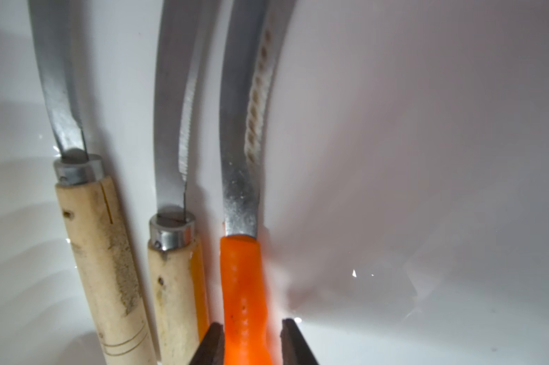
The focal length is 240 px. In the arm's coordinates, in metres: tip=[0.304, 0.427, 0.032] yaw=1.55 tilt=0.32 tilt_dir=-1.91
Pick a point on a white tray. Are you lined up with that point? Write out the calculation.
White tray: at (435, 182)
Going straight down, the gripper lands at: (254, 336)
Offset right in the picture ≈ 0.051 m
Offset up in the picture ≈ 0.062 m
Picture right, in the arm's axes = (cos(yaw), sin(yaw)) = (cos(1.55), sin(1.55)) = (0.021, 1.000)
Picture up, in the arm's axes = (-sin(yaw), cos(yaw)) = (-1.000, 0.021)
Move = offset right * picture right + offset up * picture up = 0.051 * (0.021, 1.000) + 0.062 * (-1.000, 0.021) = (-0.061, 0.052) m
Goal = tip + move = (0.304, 0.427) + (-0.061, 0.052) = (0.243, 0.479) m
Length of the move = sqrt((-0.061)^2 + 0.052^2) = 0.080 m
Lined up (within 0.02 m)? 0.080 >= 0.02, so no
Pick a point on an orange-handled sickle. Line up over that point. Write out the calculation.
Orange-handled sickle: at (242, 283)
Going straight down, the gripper lands at: (254, 336)
Offset right in the picture ≈ -0.004 m
Offset up in the picture ≈ 0.023 m
Picture right, in the arm's axes = (cos(yaw), sin(yaw)) = (cos(1.55), sin(1.55)) = (0.021, 1.000)
Picture up, in the arm's axes = (-sin(yaw), cos(yaw)) = (-1.000, 0.021)
Move = offset right * picture right + offset up * picture up = -0.004 * (0.021, 1.000) + 0.023 * (-1.000, 0.021) = (-0.023, -0.004) m
Goal = tip + move = (0.304, 0.427) + (-0.023, -0.004) = (0.281, 0.423) m
Length of the move = sqrt((-0.023)^2 + (-0.004)^2) = 0.023 m
Lined up before moving (within 0.02 m)? 0.023 >= 0.02, so no
